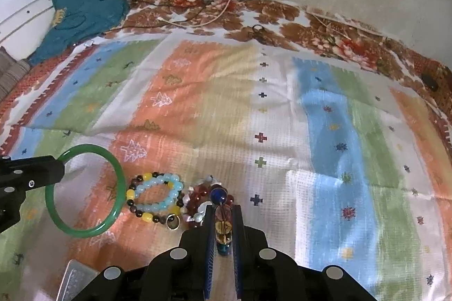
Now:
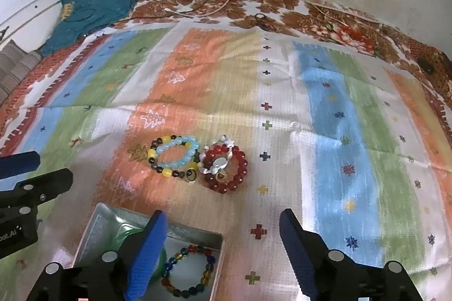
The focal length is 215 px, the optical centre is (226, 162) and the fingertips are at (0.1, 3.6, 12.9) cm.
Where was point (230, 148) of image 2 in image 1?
[217, 191]
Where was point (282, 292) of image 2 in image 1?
out of view
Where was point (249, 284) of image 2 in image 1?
out of view
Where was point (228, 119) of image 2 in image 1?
[216, 154]
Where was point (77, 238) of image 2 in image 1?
[56, 283]
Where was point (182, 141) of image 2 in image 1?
[164, 181]
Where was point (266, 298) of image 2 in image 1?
out of view
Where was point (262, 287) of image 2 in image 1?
out of view
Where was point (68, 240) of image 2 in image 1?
[48, 284]
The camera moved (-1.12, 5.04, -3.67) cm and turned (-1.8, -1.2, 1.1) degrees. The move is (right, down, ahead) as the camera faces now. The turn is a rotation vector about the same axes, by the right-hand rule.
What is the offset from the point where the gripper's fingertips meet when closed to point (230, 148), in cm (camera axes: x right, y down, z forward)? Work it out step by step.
Match in image 1: (217, 191)
Lens distortion: small
With the camera's turn undone = (217, 191) rotated by (1.8, 1.2, -1.1) degrees = (222, 184)
Shift in y = 184 - 148 = 36 px
Pixels from centre = 184 - 162 = 22 px
Depth = (focal length * move down - pixels from centre * move ahead) / shift = (215 * 5.04 - 22 * (-3.67)) / 36 = (1083.6 - (-80.74)) / 36 = 1164.34 / 36 = 32.3 cm
Right of the camera = (x - centre x) * depth / focal length = (230 - 226) * 32.3 / 215 = 0.6 cm
Down from the camera = (y - centre y) * depth / focal length = (148 - 162) * 32.3 / 215 = -2.1 cm
Offset = (right, down, depth) - fingertips = (0.6, -2.1, 32.3) - (0.1, 3.6, 12.9) = (0.5, -5.7, 19.4) cm
Between the fingers? no
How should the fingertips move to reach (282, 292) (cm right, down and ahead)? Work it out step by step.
Match in image 1: out of view, so can't triangulate
Estimated depth: about 19.9 cm
Right of the camera: about 6.1 cm
Down from the camera: about 14.2 cm
Offset = (right, down, depth) - fingertips = (6.1, 14.2, 19.9) - (0.1, 3.6, 12.9) = (6.0, 10.6, 7.0) cm
Between the fingers? no
